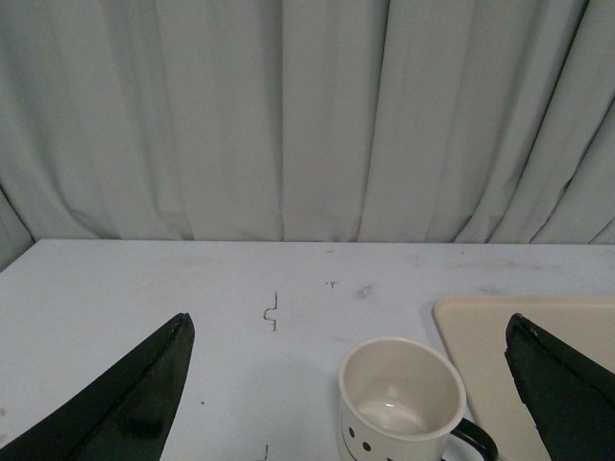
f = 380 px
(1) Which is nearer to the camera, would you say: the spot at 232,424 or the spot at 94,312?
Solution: The spot at 232,424
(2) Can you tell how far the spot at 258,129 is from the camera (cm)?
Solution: About 49.7 centimeters
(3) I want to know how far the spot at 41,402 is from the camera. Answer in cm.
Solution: About 36.6 centimeters
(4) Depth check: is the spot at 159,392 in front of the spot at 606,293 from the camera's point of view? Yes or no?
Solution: Yes
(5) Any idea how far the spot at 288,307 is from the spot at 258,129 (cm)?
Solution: About 23.3 centimeters
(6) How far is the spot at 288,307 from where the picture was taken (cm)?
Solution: About 48.9 centimeters
